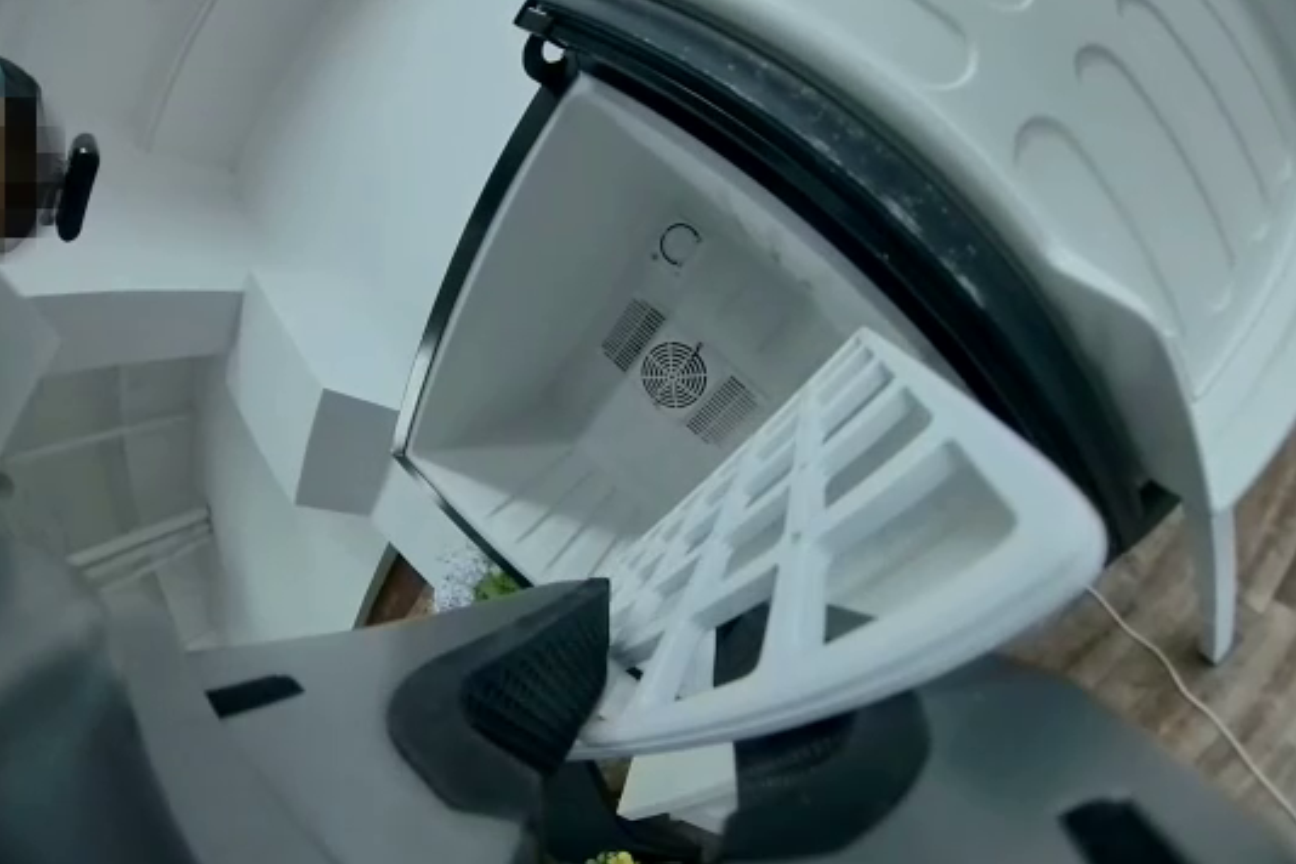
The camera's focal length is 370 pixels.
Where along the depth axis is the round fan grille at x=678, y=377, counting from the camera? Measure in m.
approximately 0.427 m
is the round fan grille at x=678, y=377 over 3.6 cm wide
yes
